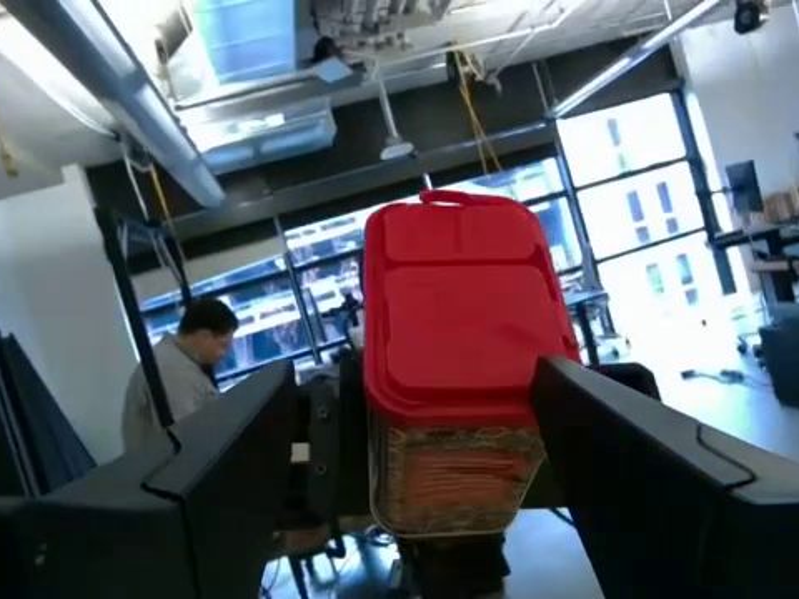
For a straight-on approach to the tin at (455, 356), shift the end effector 0.4 cm right and 1.1 cm up.
